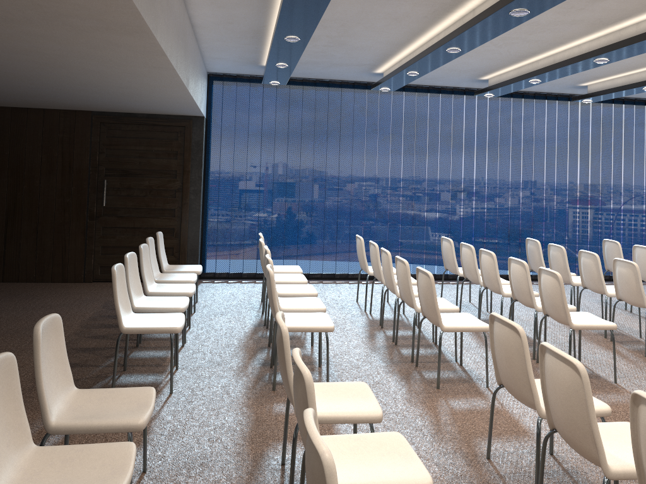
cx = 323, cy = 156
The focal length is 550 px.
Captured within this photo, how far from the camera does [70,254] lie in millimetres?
7840

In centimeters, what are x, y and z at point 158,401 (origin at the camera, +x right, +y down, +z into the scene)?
(-117, 174, 391)

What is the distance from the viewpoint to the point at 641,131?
31.2 feet

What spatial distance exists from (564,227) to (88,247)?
7.51 metres

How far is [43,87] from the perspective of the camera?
579 cm

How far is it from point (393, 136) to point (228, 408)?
18.7 ft

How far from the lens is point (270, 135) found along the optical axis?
8557 millimetres

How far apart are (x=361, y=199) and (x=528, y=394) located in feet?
19.4

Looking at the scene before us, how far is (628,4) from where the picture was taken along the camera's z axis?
4.62 metres

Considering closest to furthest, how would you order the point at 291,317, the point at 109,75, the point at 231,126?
the point at 291,317 < the point at 109,75 < the point at 231,126

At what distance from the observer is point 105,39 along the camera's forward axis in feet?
11.5

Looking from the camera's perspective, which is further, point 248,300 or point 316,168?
point 316,168

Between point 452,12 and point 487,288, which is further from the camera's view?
point 487,288

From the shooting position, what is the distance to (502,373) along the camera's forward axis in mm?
3068

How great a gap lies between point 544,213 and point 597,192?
105 centimetres

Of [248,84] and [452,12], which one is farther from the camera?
[248,84]

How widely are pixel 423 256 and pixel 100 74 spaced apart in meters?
5.88

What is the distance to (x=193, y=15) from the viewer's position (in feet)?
17.6

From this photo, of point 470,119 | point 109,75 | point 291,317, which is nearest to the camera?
point 291,317

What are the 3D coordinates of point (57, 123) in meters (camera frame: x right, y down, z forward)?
(-3.77, -0.48, 7.86)

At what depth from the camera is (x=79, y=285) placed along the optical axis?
766 centimetres

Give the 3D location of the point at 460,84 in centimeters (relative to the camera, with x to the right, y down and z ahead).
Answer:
(218, -114, 875)

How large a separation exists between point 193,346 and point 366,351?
1614 mm
